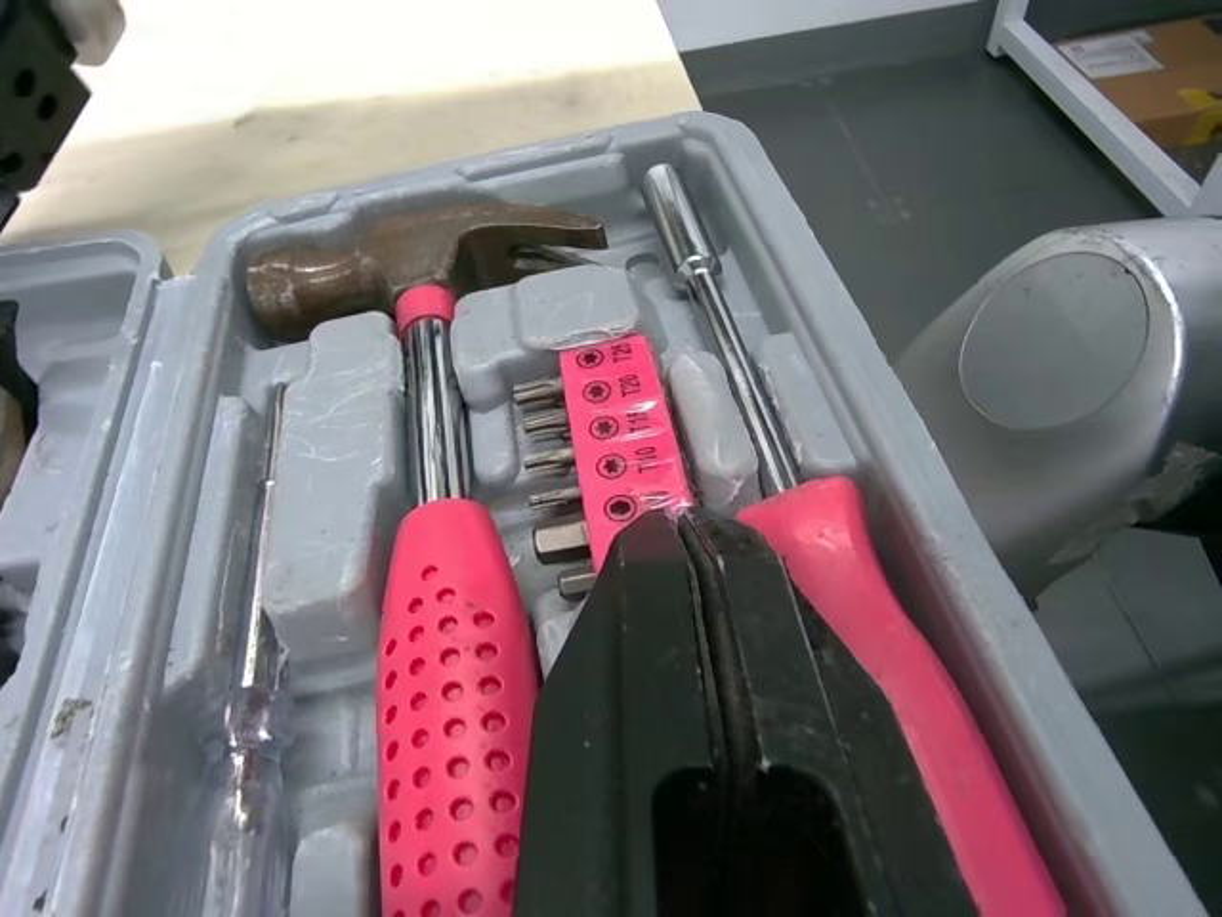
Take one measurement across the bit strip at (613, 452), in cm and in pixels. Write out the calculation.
Physical size ~ 1.5 cm
Opposite edges: (575, 462), (676, 438)
Apparent size = sqrt((676 - 575)**2 + (462 - 438)**2) = 104 px
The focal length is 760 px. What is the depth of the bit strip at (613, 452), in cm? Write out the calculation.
Depth = focal length * physical size / apparent size = 760 * 1.5 / 104 = 11.0 cm
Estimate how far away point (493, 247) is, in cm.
14.6
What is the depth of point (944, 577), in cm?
9.2
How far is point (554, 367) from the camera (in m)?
0.12
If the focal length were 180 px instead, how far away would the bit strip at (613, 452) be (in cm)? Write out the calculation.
Depth = focal length * physical size / apparent size = 180 * 1.5 / 104 = 2.6 cm
